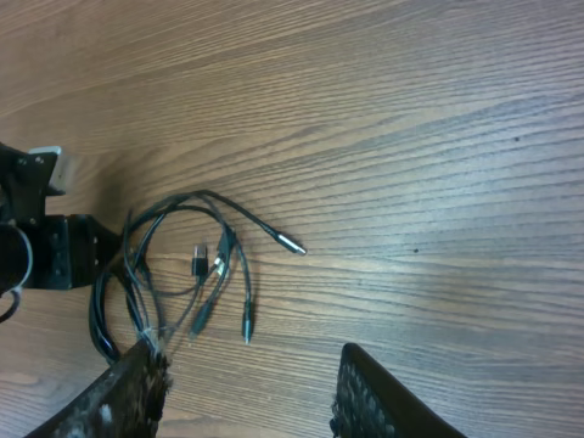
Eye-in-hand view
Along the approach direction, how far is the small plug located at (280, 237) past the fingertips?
25.5 cm
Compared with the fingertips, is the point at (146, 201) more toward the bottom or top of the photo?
top
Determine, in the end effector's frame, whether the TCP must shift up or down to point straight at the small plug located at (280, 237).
down
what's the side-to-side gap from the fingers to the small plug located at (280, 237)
2.0 cm to the right
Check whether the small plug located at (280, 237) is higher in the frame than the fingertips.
yes
